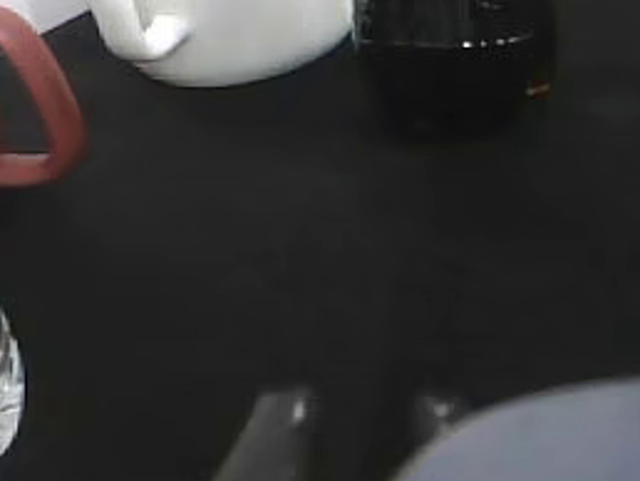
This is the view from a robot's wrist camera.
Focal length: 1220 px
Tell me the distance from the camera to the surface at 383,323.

288 millimetres

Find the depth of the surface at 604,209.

309 millimetres

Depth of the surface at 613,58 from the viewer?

376 millimetres

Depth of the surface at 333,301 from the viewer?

299 millimetres

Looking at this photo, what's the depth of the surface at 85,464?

267 millimetres

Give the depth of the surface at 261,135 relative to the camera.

380 millimetres

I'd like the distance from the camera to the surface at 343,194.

339 millimetres

